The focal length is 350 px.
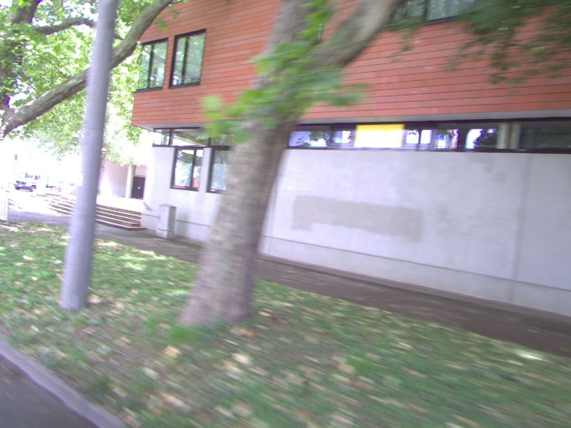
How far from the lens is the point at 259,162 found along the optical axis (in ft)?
10.8

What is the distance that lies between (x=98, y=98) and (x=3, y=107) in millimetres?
7796

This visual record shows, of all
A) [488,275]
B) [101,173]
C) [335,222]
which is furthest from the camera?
[335,222]

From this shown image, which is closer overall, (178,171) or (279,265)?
(279,265)

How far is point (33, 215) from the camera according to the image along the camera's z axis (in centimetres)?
1558

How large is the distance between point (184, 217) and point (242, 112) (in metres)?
11.1

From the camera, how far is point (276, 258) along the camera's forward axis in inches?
416

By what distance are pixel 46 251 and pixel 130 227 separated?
24.0 ft

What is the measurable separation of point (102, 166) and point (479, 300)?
24.7 ft

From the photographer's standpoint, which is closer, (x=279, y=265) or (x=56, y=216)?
(x=279, y=265)

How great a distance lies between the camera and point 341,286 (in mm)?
7635

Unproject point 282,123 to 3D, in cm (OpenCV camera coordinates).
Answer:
(-2, -82, 333)

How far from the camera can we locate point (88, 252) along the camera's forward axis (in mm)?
3922

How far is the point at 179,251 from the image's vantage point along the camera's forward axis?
1015cm

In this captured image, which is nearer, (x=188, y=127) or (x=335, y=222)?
(x=335, y=222)

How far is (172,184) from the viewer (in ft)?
45.3

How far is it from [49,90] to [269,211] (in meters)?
10.0

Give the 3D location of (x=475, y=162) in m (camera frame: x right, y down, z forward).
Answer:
(4.34, -1.14, 7.88)

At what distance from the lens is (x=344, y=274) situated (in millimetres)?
9196

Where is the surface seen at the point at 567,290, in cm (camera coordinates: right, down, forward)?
(568, 147, 677)

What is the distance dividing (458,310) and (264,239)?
16.1 feet

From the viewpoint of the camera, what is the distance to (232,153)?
3374 millimetres

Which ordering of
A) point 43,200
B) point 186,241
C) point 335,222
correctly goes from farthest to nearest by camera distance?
point 43,200 → point 186,241 → point 335,222
